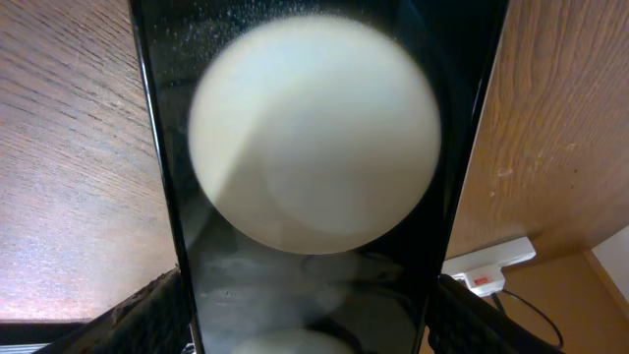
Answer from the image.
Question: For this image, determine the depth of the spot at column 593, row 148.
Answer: 24.3 cm

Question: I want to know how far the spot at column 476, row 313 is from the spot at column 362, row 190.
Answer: 3.7 cm

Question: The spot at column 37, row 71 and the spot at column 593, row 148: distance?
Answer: 33.5 cm

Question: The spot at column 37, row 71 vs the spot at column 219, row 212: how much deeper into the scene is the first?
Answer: 2.3 cm

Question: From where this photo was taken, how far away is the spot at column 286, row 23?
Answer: 6.1 cm

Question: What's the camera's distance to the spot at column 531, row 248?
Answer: 45.4 cm

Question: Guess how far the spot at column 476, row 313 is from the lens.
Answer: 7.1 cm

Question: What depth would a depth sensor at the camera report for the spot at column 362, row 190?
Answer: 7.6 cm

